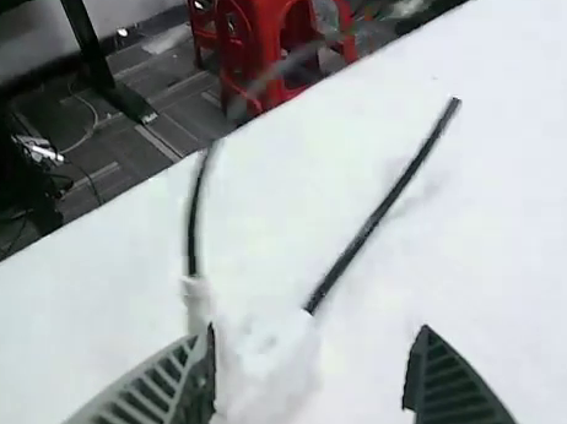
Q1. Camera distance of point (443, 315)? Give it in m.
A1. approx. 0.227 metres

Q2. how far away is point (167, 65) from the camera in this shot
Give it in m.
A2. approx. 1.954 metres

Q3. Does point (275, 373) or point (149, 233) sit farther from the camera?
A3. point (149, 233)

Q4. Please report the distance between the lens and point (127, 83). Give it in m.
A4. approx. 1.905 metres

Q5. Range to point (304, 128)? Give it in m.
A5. approx. 0.333 metres

